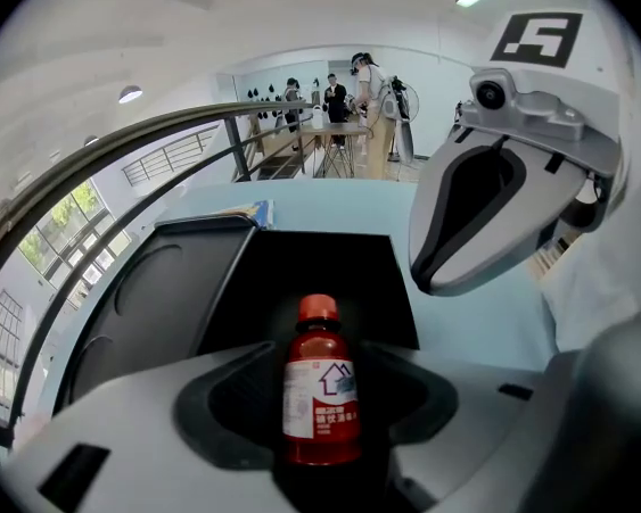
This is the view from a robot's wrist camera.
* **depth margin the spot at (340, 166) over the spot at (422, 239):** 271.8cm
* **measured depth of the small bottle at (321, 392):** 7.2cm
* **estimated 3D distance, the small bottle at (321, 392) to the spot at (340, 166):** 320.3cm
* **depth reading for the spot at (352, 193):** 33.8cm
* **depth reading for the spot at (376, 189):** 35.2cm
